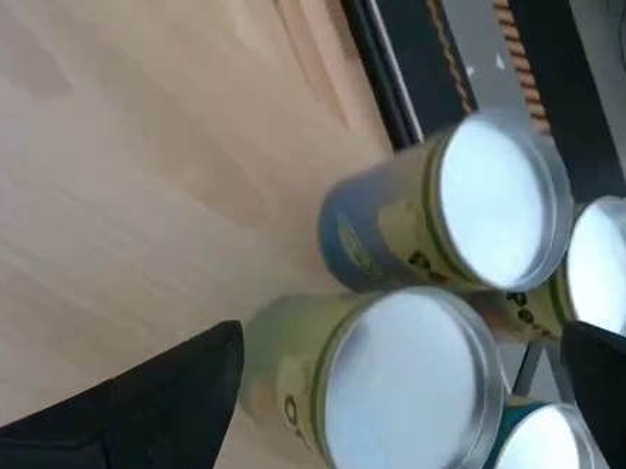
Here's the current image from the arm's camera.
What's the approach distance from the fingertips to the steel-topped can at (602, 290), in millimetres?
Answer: 89
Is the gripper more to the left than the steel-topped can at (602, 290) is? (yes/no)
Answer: Yes.
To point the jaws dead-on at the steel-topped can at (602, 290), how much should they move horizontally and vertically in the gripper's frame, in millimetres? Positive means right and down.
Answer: [94, 29]
